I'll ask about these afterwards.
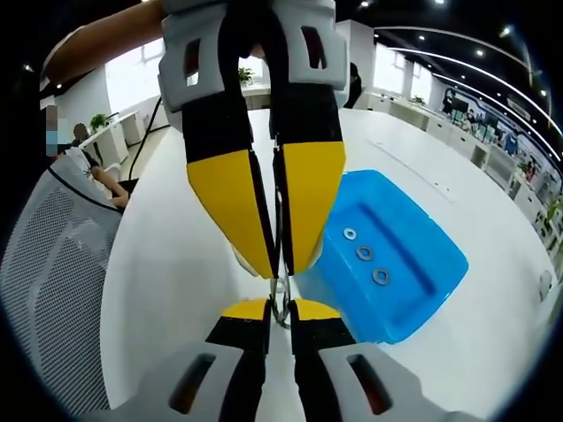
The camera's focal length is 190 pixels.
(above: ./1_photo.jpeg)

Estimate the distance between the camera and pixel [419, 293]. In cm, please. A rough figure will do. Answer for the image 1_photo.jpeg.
The distance from the camera to pixel [419, 293] is 14 centimetres.
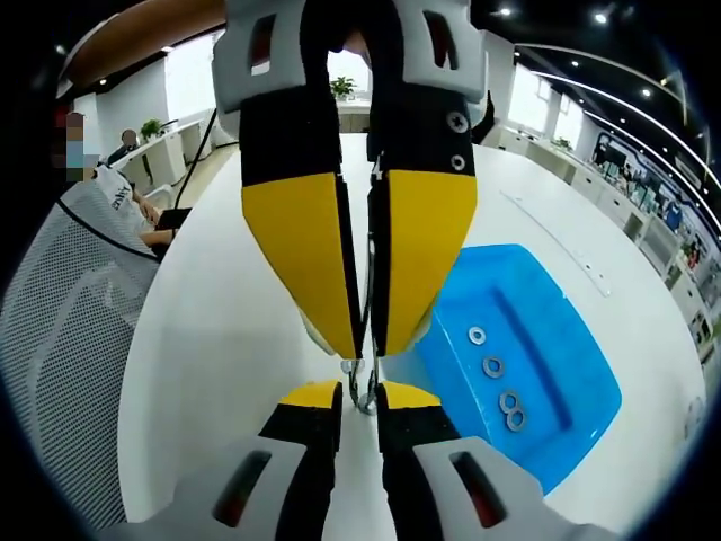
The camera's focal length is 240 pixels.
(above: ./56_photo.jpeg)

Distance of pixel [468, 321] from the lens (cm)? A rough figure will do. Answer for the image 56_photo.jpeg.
Pixel [468, 321] sits 18 centimetres from the camera.
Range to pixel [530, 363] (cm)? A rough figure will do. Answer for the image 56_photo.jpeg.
The distance from the camera to pixel [530, 363] comes out to 15 centimetres.
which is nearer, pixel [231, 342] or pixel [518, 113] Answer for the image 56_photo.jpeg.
Of the two, pixel [231, 342] and pixel [518, 113], the one nearest the camera is pixel [231, 342].
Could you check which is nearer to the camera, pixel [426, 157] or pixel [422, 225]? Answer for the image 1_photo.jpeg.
Depth-wise, of pixel [426, 157] and pixel [422, 225], the nearer is pixel [422, 225].
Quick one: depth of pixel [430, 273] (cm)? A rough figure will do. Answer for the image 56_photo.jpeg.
Along the camera's viewing axis, pixel [430, 273] is 5 centimetres out.
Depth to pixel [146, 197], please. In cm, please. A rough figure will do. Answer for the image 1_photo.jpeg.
The camera is separated from pixel [146, 197] by 26 centimetres.
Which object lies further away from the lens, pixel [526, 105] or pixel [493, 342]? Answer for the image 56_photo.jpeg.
Of the pair pixel [526, 105] and pixel [493, 342], the one farther out is pixel [526, 105].
